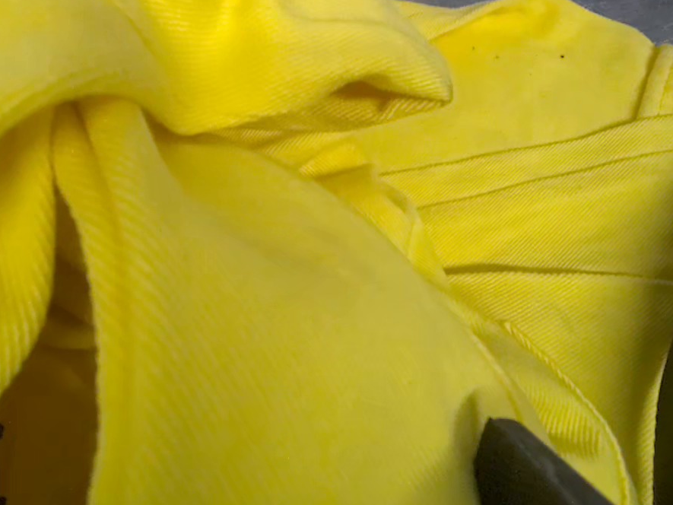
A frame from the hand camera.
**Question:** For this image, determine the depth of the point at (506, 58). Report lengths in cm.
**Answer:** It's 28.6 centimetres away.

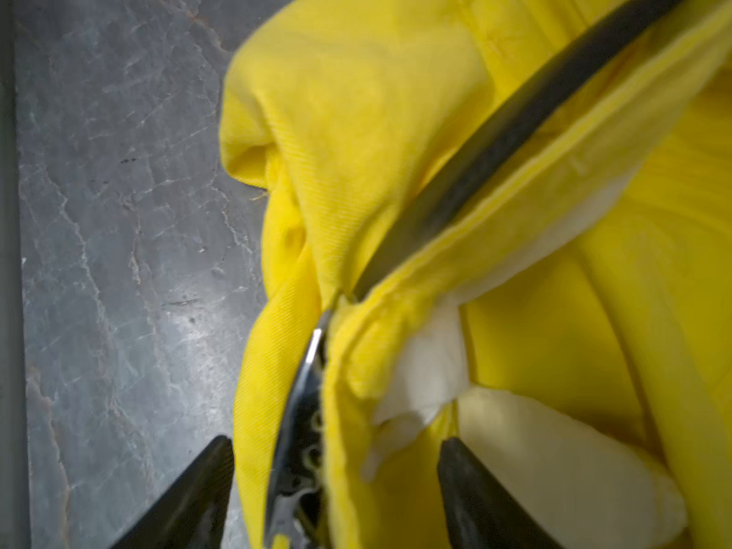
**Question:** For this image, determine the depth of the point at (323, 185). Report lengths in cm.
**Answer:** It's 8.9 centimetres away.

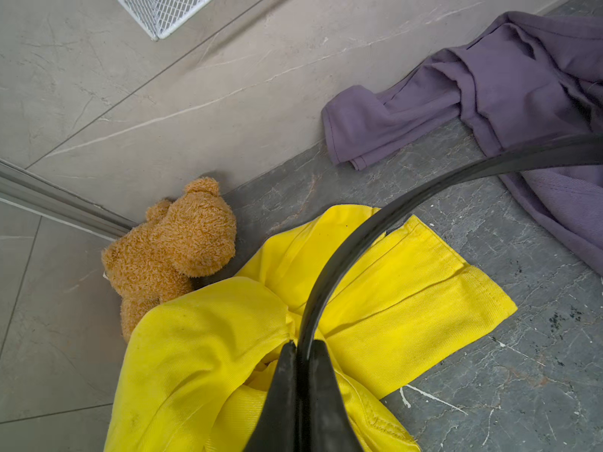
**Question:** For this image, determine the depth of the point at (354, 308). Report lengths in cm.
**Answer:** It's 34.1 centimetres away.

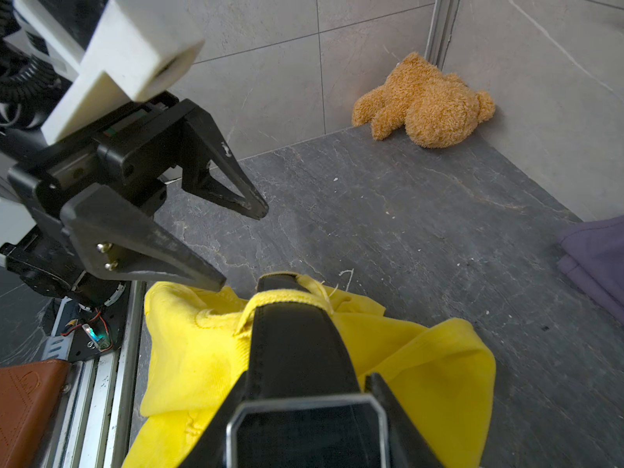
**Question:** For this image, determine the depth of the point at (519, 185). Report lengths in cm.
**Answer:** It's 46.6 centimetres away.

